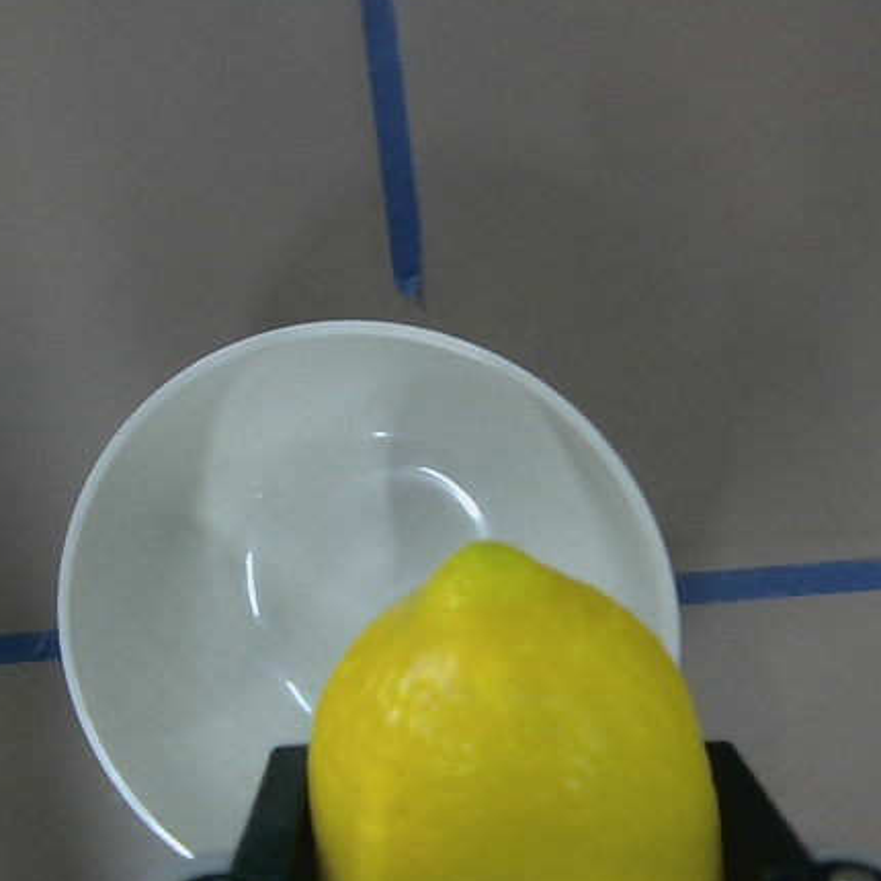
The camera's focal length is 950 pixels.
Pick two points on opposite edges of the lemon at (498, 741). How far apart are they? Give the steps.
Actual size ≈ 5.8 cm
Endpoints: (312, 741), (701, 741)
Apparent size = 701 - 312 = 389 px
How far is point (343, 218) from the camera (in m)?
0.288
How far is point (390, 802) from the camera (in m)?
0.128
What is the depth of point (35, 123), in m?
0.295
